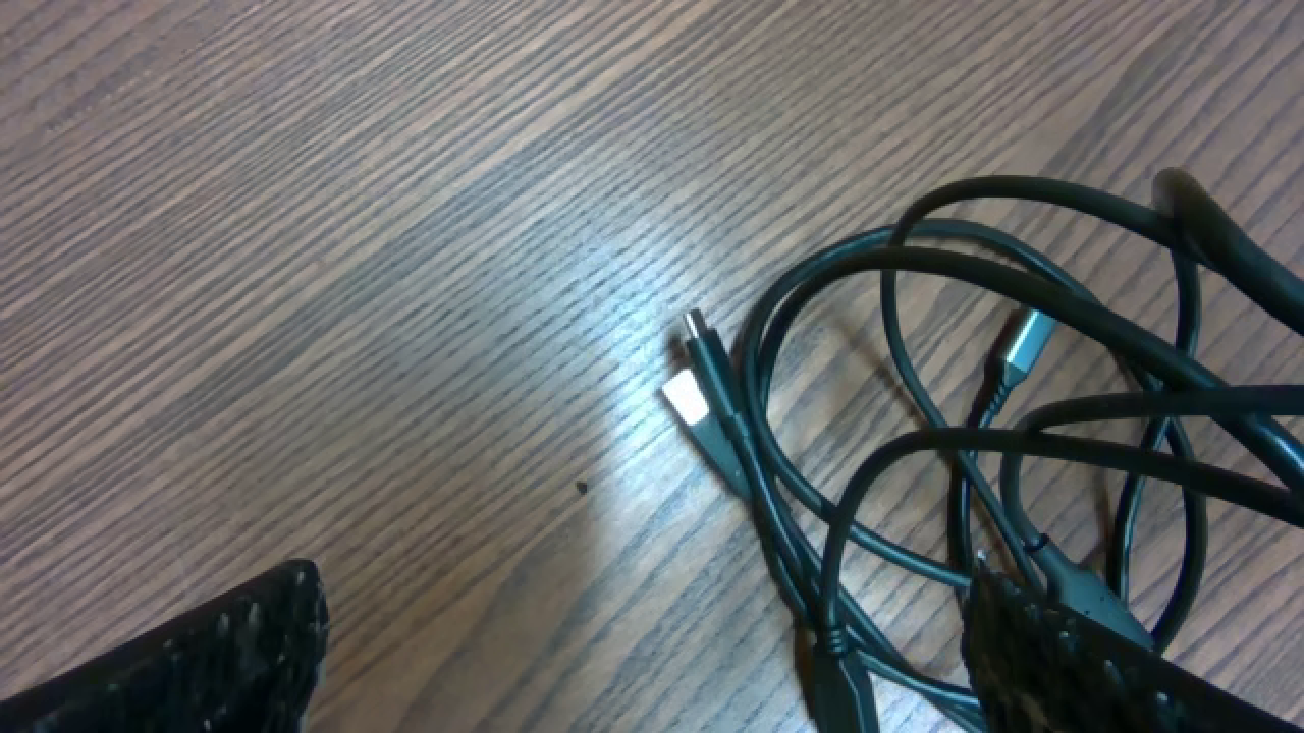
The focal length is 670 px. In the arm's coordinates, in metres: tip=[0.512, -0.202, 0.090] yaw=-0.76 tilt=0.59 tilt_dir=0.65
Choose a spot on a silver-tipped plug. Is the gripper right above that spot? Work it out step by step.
Silver-tipped plug: pixel (693, 391)
Going straight down, the gripper lands at: (613, 527)
Gap right in the image ≈ 0.023 m
Gap up in the image ≈ 0.038 m
Image right, in the arm's axes = (cos(yaw), sin(yaw)) = (cos(-0.76), sin(-0.76)) = (0.725, -0.689)
Image up, in the arm's axes = (-sin(yaw), cos(yaw)) = (0.689, 0.725)
Move = gap right × image right + gap up × image up = 0.023 × (0.725, -0.689) + 0.038 × (0.689, 0.725) = (0.043, 0.012) m
Goal = tip + move = (0.512, -0.202) + (0.043, 0.012) = (0.555, -0.190) m
Distance to move = √(0.043² + 0.012²) = 0.045 m
Lined up (within 0.02 m)? 0.045 ≥ 0.02, so no
